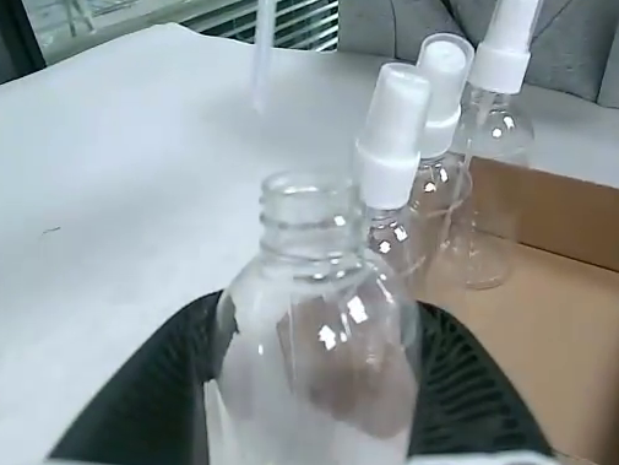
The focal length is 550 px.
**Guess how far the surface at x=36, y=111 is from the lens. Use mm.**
516 millimeters

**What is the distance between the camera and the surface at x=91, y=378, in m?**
0.276 meters

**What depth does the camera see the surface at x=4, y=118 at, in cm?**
51.0 centimeters

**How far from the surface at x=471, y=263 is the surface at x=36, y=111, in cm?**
41.9 centimeters

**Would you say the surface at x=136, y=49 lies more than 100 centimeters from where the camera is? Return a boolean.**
false

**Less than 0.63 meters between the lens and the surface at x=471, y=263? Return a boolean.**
true

